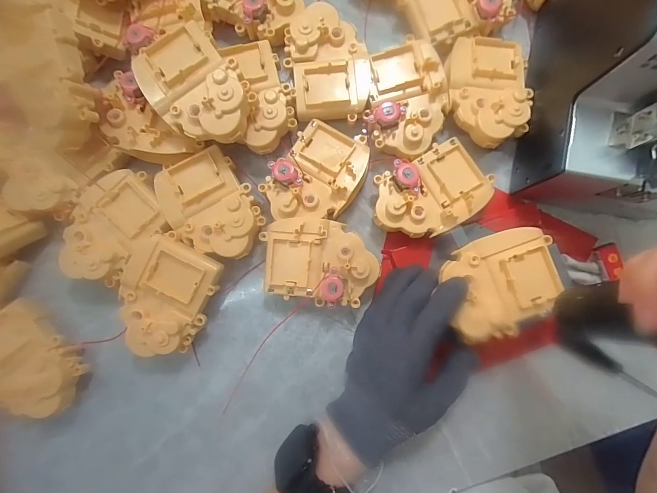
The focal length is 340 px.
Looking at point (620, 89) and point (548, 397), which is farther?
point (548, 397)

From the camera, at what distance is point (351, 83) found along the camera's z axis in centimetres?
30.7

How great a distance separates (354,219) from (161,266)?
0.17 m

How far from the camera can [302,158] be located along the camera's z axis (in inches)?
11.98

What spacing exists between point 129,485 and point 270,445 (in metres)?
0.13

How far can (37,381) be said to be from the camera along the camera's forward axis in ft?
0.92

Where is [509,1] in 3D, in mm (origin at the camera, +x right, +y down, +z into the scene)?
(162, -219, 311)

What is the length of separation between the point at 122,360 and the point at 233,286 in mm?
123

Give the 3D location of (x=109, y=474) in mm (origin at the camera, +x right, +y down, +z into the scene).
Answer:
(-198, 205, 309)

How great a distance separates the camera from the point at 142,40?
1.007ft

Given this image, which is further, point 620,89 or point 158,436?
point 158,436

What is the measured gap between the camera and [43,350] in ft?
0.94

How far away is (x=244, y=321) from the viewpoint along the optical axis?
0.32 m

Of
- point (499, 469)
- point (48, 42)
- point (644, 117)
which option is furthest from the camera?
point (499, 469)

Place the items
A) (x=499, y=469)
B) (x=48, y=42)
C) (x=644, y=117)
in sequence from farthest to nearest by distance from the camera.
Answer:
(x=499, y=469)
(x=48, y=42)
(x=644, y=117)

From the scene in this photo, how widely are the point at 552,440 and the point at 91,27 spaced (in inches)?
21.56

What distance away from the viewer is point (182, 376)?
1.042 feet

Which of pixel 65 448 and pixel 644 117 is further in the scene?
pixel 65 448

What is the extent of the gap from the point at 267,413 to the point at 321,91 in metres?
0.29

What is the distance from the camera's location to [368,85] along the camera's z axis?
1.006ft

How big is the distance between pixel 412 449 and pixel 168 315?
0.797 ft

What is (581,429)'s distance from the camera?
301 mm

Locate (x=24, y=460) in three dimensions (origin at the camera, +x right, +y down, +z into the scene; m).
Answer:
(-0.272, 0.192, 0.308)
